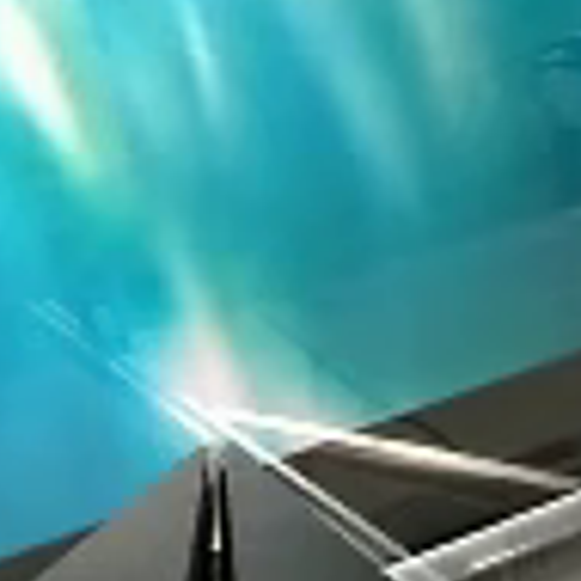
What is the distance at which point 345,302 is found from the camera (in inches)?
14.96

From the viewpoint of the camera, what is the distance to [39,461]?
35.4 cm

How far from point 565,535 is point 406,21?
0.156 metres

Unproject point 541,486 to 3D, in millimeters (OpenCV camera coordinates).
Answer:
(70, 55, 419)

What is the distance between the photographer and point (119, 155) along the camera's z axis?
1.135ft

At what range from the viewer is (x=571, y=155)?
401 millimetres

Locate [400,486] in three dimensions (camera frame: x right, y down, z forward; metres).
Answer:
(0.029, 0.053, 0.398)

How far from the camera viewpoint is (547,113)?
0.395 meters

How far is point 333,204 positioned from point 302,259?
16 mm

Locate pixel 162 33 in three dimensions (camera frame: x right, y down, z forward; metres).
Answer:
(-0.030, -0.061, 0.345)

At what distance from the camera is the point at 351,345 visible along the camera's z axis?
1.258 feet

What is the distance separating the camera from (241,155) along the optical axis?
35.9 cm

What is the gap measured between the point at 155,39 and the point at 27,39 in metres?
0.031

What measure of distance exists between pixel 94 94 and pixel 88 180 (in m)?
0.020

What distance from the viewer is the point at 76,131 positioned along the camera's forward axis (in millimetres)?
340

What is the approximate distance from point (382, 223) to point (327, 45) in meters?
0.048

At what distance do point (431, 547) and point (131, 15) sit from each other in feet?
0.555

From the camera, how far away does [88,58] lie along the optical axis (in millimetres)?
339
